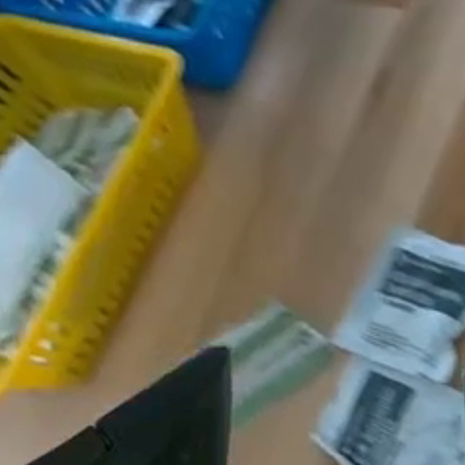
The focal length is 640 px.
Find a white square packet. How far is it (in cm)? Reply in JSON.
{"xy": [426, 290], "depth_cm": 24.8}
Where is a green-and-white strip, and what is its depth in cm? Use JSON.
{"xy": [282, 352], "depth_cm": 25.6}
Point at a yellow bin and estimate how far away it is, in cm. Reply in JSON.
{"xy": [40, 67], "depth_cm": 30.9}
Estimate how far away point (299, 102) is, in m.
0.298
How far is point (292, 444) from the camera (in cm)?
24.5
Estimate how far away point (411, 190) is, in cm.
26.7
